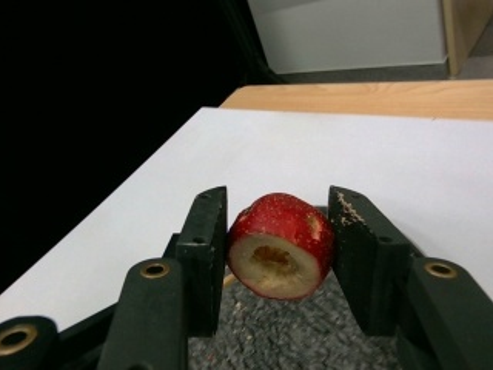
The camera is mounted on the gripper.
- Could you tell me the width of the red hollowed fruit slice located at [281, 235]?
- 2.8 centimeters
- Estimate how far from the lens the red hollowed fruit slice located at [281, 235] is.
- 8.4 centimeters
